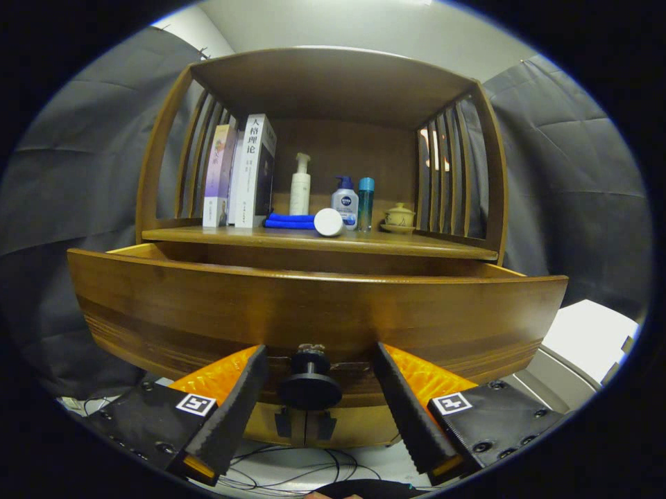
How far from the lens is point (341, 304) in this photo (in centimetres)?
13.0

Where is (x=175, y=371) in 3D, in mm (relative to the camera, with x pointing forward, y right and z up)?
(134, -137, -122)

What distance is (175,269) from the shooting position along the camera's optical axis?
0.397 feet

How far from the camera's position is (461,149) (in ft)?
1.160

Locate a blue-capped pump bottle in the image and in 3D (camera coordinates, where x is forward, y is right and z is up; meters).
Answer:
[345,202], at (0.494, 0.029, 0.119)

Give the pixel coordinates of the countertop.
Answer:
[430, 244]

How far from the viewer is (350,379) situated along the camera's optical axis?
140 mm

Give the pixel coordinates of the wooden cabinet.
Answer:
(326, 84)

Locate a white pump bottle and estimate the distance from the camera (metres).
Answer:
(300, 186), 0.488 metres

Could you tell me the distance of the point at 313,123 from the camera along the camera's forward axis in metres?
0.561

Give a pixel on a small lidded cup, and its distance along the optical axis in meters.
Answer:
(400, 216), 0.515 meters

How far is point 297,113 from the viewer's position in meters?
0.518

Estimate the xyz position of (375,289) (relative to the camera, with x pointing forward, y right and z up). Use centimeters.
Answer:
(12.9, 2.5, -2.7)

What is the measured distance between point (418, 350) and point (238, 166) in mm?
450

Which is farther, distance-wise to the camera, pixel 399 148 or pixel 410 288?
pixel 399 148

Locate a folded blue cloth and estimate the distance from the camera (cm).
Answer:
(290, 218), 43.7 cm

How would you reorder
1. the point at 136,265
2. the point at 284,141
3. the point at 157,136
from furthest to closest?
the point at 284,141, the point at 157,136, the point at 136,265

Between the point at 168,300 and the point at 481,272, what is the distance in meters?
0.360

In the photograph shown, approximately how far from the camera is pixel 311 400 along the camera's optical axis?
0.350 ft

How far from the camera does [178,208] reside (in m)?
0.342

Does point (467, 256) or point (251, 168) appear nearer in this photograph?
point (467, 256)

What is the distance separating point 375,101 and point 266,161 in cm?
31.3

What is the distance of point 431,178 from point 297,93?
0.402 m
